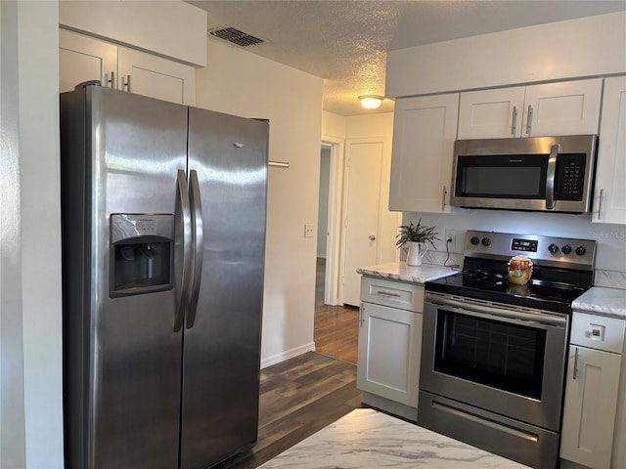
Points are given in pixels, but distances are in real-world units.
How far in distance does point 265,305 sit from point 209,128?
6.09 feet

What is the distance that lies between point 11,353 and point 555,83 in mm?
2962

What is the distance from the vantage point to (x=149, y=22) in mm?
2400

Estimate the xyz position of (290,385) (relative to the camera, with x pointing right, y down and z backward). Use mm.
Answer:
(-169, 1114, -3428)

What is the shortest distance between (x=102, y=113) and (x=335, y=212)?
4193 millimetres

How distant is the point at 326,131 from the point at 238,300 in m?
3.45

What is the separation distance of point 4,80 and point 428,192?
241 centimetres

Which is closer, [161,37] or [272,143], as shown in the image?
[161,37]

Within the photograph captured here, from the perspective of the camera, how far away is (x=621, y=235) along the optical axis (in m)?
2.68

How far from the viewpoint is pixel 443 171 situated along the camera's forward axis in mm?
3072

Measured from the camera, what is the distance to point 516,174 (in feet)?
8.96

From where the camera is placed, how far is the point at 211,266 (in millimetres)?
2176

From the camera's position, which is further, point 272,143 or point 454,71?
point 272,143

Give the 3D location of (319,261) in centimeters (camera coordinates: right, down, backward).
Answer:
(13, 57, -986)

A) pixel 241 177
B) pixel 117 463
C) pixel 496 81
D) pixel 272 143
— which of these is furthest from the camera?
pixel 272 143

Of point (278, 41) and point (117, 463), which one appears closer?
point (117, 463)

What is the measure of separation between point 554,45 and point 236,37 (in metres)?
1.91

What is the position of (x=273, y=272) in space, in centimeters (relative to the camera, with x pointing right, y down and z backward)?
(-32, 30, -372)

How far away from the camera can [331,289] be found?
19.3 ft

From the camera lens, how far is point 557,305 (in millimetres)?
2285

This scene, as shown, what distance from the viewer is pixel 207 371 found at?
2.23m

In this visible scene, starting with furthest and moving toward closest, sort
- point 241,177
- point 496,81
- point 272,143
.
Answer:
point 272,143
point 496,81
point 241,177

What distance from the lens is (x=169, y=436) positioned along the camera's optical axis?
210cm
